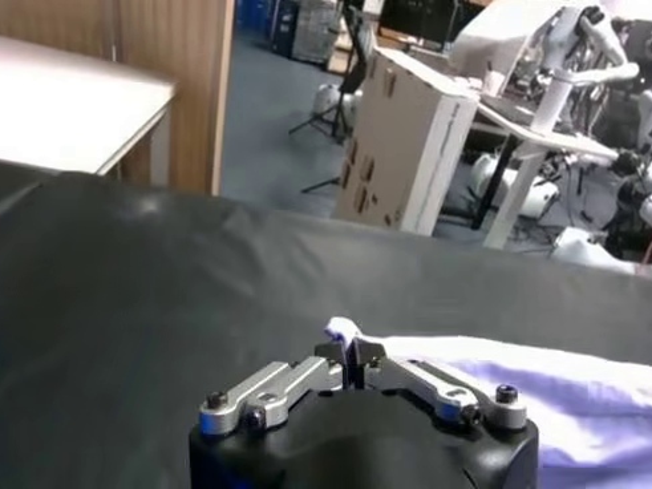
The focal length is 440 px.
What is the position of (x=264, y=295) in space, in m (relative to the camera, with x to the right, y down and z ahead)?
(-0.059, 0.049, 0.421)

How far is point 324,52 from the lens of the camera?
5.416 m

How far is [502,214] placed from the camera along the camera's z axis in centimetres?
161.1

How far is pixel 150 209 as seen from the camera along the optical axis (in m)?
0.502

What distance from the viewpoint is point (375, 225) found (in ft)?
4.931

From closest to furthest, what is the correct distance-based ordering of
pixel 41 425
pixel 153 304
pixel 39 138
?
1. pixel 41 425
2. pixel 153 304
3. pixel 39 138

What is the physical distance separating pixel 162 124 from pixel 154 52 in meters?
0.193

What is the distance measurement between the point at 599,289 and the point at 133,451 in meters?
0.587

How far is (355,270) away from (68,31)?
1154 mm

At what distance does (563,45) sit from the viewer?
253.1 cm

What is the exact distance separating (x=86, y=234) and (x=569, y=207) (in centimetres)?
346.2

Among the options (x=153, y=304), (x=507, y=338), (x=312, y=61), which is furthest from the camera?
(x=312, y=61)

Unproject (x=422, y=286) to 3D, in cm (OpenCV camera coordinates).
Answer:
(11.0, 4.7, 49.5)

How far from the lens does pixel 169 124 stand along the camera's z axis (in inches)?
42.52

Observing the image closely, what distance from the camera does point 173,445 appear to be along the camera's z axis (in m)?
0.279

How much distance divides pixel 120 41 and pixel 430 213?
3.249 feet

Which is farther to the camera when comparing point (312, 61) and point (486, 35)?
point (312, 61)

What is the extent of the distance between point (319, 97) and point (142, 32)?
9.114 feet

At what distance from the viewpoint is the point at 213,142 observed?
1009 mm

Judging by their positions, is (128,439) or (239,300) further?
(239,300)

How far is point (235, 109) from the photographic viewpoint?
3.505 m

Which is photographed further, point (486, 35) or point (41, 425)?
point (486, 35)

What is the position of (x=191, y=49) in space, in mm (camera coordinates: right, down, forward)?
(-296, -430, 965)
